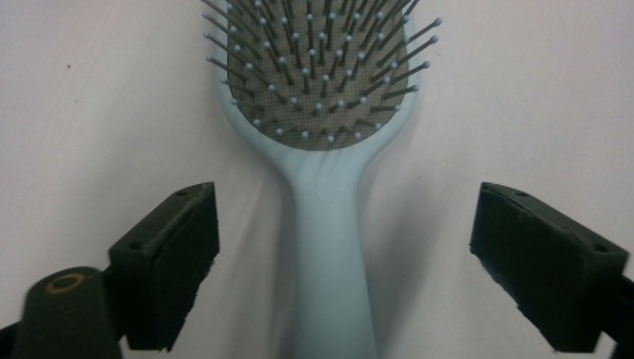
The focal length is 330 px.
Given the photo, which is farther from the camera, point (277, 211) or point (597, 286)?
point (277, 211)

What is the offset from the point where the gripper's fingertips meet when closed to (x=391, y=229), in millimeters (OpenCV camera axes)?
(18, 12, 10)

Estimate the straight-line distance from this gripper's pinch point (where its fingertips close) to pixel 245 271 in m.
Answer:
0.045

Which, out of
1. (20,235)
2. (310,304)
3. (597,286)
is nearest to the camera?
(597,286)

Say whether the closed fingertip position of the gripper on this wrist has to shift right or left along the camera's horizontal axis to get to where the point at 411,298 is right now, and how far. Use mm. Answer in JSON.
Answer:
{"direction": "right", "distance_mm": 26}

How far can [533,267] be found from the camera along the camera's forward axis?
0.072m

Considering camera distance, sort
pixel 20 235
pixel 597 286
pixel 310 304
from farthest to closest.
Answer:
pixel 20 235
pixel 310 304
pixel 597 286

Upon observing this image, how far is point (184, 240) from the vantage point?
7.4cm

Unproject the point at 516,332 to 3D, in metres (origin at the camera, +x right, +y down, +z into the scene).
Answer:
(0.073, 0.056, 0.118)

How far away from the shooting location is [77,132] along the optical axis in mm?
128

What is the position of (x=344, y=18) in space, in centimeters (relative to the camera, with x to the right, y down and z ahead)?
(0.8, -4.5, 9.1)

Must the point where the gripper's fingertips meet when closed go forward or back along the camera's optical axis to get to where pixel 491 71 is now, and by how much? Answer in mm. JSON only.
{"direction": "forward", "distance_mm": 19}

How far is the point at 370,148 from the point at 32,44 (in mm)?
144

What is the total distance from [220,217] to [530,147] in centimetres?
12.4

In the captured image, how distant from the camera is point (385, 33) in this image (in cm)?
9.3

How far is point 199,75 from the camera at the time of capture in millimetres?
131

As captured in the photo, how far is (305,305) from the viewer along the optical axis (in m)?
0.100

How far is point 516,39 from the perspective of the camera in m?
0.134

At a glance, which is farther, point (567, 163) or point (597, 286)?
point (567, 163)

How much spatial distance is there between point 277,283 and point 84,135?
0.315 feet

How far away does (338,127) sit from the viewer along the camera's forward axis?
108mm

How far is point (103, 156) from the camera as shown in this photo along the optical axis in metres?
0.127

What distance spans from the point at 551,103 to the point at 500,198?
0.078 metres

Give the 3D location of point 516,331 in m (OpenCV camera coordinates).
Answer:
(0.073, 0.056, 0.118)

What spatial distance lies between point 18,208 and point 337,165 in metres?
0.123
